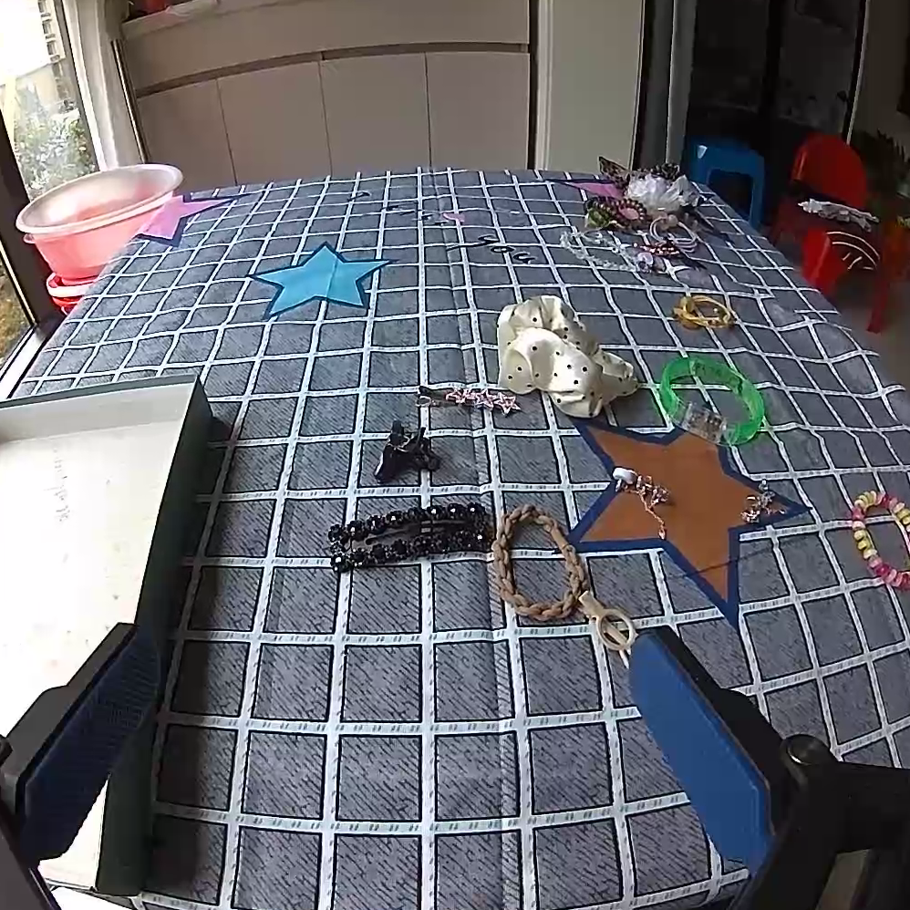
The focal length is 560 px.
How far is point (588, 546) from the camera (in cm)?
27.6
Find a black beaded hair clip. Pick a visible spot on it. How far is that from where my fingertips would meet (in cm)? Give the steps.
Where the fingertips would meet: at (390, 613), depth ≈ 13.1 cm
Black beaded hair clip: at (438, 528), depth ≈ 28.4 cm
Ahead = object depth - fingertip depth = 28.4 - 13.1 = 15.3 cm
Right of the fingertips ≈ 2.4 cm
Down from the fingertips ≈ -0.4 cm
Distance = sqrt(ahead^2 + right^2 + down^2) = sqrt(15.3^2 + 2.4^2 + (-0.4)^2) = 15.5 cm
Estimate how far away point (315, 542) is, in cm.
28.9
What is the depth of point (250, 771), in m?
0.208
